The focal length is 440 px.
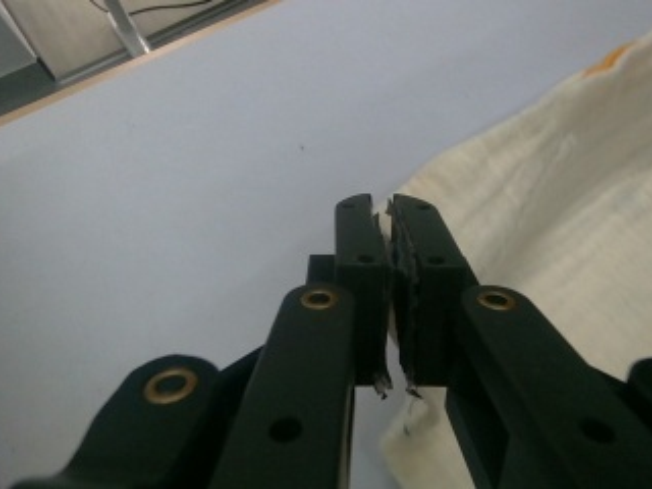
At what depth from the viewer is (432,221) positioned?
0.101 metres

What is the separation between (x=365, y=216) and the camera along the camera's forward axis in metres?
0.108

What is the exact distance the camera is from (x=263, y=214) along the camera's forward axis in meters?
0.209

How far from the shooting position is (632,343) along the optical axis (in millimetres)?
154

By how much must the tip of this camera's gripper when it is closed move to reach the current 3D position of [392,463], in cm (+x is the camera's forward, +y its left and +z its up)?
(3.2, -0.5, -6.5)

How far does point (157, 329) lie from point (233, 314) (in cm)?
3.1

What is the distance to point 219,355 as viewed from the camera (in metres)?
0.173

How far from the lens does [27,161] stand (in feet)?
0.817

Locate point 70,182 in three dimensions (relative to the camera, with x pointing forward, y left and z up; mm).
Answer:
(237, 132, 32)

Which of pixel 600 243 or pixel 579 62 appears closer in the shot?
pixel 600 243

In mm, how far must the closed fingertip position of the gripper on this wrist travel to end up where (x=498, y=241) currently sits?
73

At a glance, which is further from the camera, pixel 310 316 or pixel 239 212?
pixel 239 212

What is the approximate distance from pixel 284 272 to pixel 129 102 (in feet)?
0.517

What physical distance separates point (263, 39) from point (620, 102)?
211mm

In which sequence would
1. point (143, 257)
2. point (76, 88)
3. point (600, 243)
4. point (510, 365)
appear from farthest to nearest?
point (76, 88), point (143, 257), point (600, 243), point (510, 365)

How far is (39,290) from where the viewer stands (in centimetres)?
20.1

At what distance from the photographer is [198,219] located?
0.697 ft

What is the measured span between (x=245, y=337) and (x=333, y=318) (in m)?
0.110

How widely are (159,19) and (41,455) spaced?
1.645 m

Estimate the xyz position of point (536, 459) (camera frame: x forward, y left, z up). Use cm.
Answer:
(5.1, -2.5, -2.6)

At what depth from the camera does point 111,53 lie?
4.791ft

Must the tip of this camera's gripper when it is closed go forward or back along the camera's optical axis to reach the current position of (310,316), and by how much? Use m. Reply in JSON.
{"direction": "back", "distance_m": 0.038}

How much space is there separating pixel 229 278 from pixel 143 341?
0.041 m

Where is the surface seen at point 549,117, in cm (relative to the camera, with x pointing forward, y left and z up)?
(15.9, -8.3, 4.7)

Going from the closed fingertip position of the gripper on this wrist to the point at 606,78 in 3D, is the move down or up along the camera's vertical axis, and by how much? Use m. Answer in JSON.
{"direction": "up", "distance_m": 0.064}

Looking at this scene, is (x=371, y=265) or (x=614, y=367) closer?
(x=371, y=265)

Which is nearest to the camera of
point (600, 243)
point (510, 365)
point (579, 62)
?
point (510, 365)
